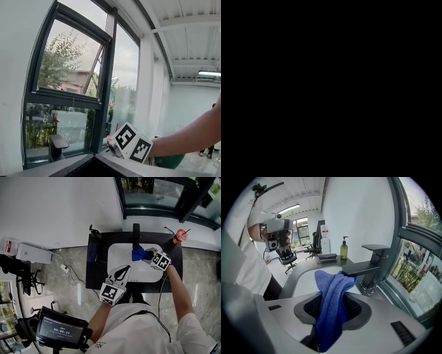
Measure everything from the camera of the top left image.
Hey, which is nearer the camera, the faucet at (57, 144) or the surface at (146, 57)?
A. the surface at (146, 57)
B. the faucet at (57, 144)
B
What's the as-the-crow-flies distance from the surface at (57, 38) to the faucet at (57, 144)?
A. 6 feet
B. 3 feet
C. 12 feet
B
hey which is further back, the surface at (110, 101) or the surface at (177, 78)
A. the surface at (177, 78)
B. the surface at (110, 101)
A
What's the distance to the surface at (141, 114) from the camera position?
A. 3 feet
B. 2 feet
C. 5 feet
C
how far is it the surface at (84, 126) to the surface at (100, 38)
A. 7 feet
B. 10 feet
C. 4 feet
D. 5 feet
C
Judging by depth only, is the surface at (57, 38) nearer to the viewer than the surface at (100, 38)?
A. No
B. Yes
B
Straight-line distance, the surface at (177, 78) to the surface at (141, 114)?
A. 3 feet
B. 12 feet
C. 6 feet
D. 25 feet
B
